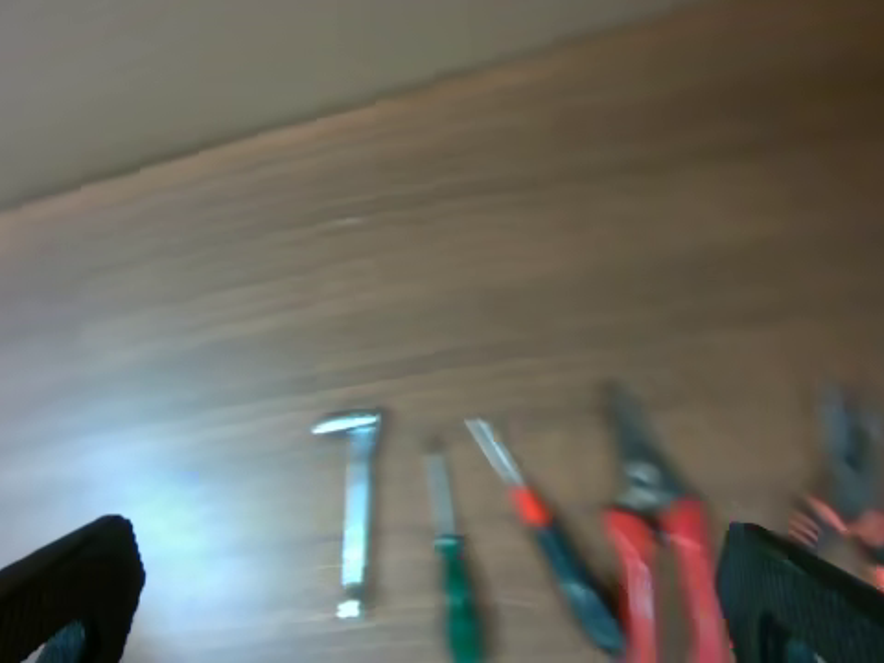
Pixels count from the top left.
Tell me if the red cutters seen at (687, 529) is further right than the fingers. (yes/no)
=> yes
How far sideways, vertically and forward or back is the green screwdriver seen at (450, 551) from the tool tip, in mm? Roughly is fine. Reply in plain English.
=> 11 millimetres to the right, 195 millimetres down and 195 millimetres forward to reach the green screwdriver seen at (450, 551).
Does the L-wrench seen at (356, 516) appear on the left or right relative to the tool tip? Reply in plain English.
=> The L-wrench seen at (356, 516)? left.
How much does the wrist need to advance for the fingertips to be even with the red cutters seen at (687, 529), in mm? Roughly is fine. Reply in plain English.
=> 178 millimetres forward.
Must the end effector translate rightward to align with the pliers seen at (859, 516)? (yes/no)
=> yes
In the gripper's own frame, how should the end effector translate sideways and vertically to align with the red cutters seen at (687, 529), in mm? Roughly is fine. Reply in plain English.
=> The in-plane displacement from the gripper axis to the red cutters seen at (687, 529) amounts to 139 millimetres to the right and 162 millimetres down.
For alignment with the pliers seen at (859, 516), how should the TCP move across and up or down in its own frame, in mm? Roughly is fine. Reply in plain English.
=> The in-plane displacement from the gripper axis to the pliers seen at (859, 516) amounts to 231 millimetres to the right and 153 millimetres down.
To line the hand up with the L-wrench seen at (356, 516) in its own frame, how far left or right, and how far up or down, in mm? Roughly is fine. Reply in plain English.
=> The in-plane displacement from the gripper axis to the L-wrench seen at (356, 516) amounts to 48 millimetres to the left and 196 millimetres down.
